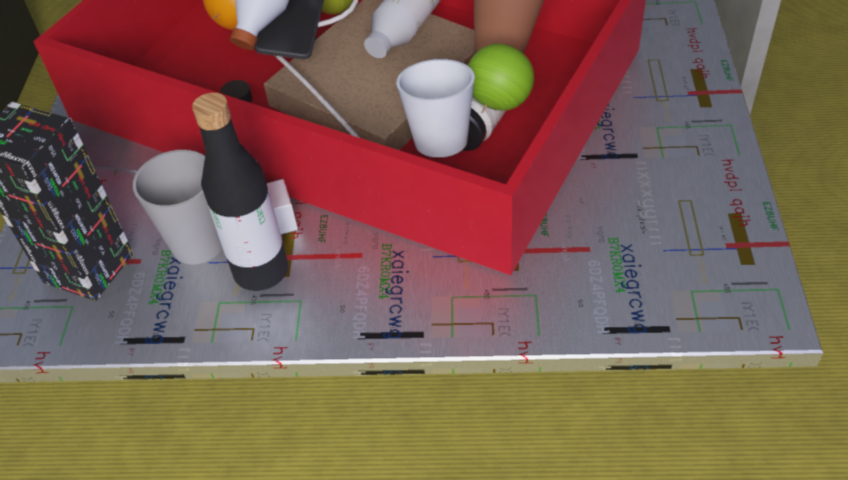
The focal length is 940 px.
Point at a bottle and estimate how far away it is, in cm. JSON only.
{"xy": [396, 24], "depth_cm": 112.4}
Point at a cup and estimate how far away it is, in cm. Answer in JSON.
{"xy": [439, 116], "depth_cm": 97.1}
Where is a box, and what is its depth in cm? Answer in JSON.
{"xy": [58, 203], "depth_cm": 89.1}
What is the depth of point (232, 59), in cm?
122.8
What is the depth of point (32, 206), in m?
0.884
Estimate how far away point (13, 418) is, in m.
1.832
